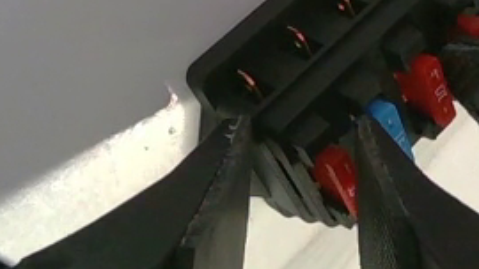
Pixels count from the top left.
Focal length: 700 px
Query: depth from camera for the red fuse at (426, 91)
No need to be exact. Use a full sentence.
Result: Along the camera's viewing axis, the red fuse at (426, 91) is 15 cm out.
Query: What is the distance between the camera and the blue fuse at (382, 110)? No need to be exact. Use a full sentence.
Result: The picture puts the blue fuse at (382, 110) at a depth of 14 cm.
